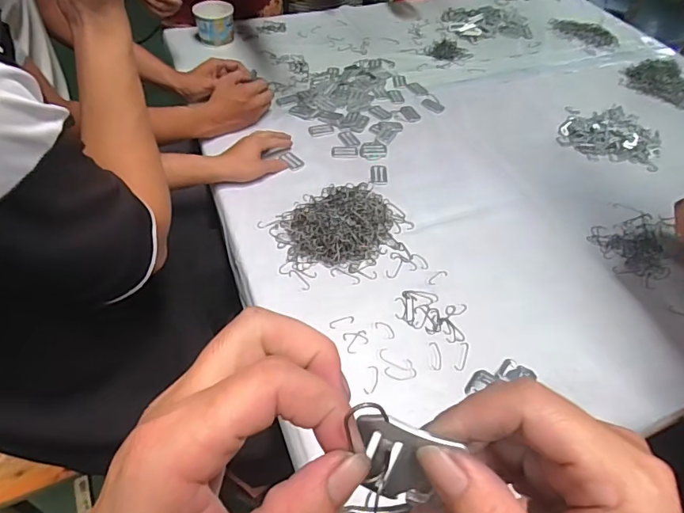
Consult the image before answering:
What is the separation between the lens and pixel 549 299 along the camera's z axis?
0.66 metres

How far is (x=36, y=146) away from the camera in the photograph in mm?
281

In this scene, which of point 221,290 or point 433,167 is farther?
point 433,167

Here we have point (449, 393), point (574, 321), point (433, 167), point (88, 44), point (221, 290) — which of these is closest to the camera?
point (88, 44)

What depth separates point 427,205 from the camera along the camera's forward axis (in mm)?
767

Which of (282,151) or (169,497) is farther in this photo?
(282,151)

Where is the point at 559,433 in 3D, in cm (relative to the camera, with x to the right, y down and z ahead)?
(6.7, 5.4, 14.2)

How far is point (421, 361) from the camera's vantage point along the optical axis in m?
0.58

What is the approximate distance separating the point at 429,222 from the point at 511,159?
23.6 centimetres

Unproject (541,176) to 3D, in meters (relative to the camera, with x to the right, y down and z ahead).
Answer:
(0.349, -0.140, 0.814)

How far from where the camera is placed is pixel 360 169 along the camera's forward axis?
0.83m

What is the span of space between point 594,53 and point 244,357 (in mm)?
1320

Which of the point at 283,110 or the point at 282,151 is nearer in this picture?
the point at 282,151

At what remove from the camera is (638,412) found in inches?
20.28

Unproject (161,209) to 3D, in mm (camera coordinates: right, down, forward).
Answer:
(-184, -48, 473)

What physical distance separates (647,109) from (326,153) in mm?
697

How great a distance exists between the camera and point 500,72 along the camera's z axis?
108.5 centimetres

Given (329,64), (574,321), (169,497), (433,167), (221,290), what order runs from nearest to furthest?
1. (169,497)
2. (574,321)
3. (221,290)
4. (433,167)
5. (329,64)

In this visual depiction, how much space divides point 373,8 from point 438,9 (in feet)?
0.61

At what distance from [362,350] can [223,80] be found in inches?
23.50

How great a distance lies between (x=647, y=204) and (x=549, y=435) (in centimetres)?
79.9

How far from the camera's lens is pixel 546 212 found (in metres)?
0.76

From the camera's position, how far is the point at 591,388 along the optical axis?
547mm
